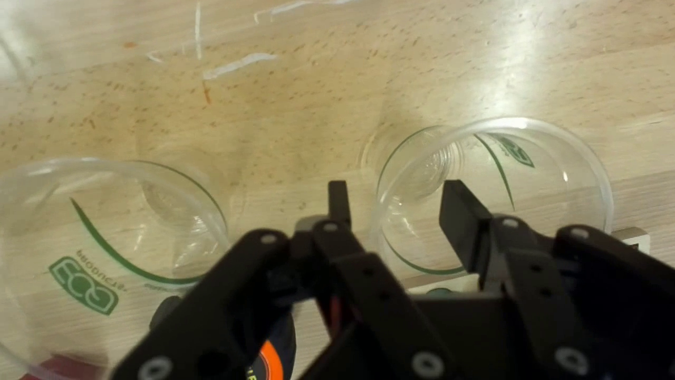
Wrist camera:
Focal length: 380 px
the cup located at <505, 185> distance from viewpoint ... 258 millimeters
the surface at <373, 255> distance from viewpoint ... 102 millimeters
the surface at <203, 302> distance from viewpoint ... 92 millimeters
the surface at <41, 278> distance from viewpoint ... 250 millimeters
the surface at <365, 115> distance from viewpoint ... 233 millimeters
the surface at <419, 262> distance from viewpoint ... 272 millimeters
